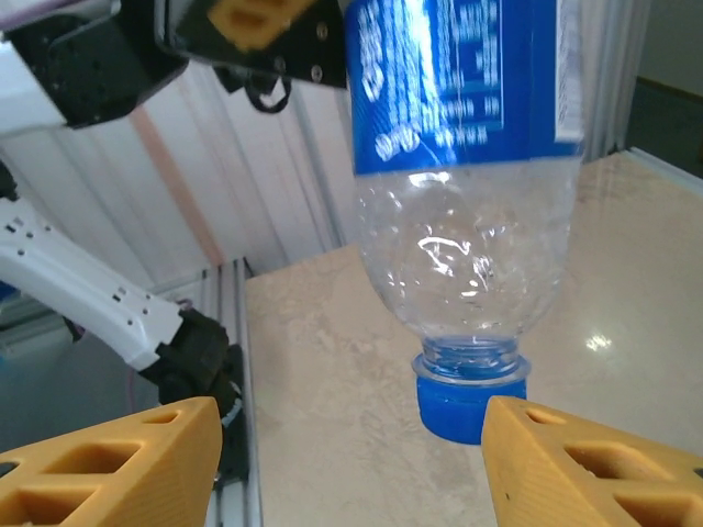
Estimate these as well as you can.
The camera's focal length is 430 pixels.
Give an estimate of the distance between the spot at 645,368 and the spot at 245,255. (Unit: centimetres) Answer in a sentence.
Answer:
The distance from the spot at 645,368 to the spot at 245,255 is 62.5 cm.
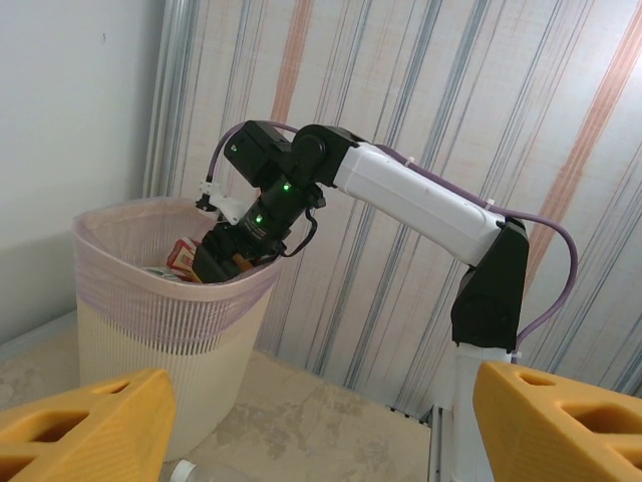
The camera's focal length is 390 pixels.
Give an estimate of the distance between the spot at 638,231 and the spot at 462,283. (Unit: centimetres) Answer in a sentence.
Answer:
The distance from the spot at 638,231 to the spot at 462,283 is 42.4 cm.
